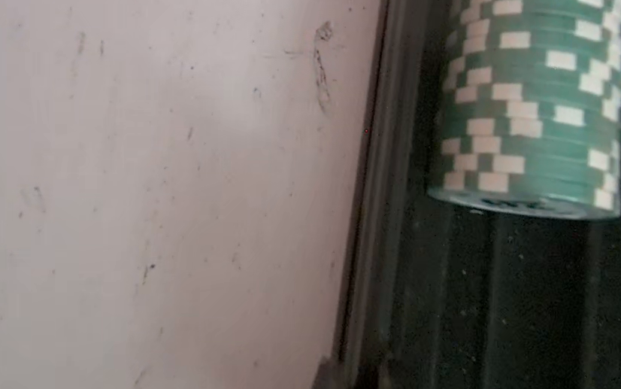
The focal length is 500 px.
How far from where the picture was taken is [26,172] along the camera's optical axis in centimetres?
11.9

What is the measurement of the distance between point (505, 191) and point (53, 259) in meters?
0.099

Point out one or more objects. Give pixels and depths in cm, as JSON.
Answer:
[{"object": "chip stacks", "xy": [527, 33], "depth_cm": 9.4}]

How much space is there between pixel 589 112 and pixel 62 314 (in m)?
0.118

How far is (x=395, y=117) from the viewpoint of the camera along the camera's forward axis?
10.0 centimetres

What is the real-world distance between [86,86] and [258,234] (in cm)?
5.3

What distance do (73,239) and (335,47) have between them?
76 millimetres

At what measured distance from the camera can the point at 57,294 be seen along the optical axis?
0.121 m

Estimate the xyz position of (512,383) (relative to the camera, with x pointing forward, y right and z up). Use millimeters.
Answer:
(129, 50, -42)

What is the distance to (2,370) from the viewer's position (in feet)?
0.392

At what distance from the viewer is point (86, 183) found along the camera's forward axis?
12.2 centimetres

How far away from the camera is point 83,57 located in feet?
0.398

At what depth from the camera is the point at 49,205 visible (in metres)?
0.120

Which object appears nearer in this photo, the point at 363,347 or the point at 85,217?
the point at 363,347

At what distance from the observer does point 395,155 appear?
0.099 meters

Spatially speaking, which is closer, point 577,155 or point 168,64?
point 577,155

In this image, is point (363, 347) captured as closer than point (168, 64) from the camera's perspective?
Yes

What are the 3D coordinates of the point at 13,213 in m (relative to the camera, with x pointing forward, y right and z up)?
(0.119, -0.065, -0.003)
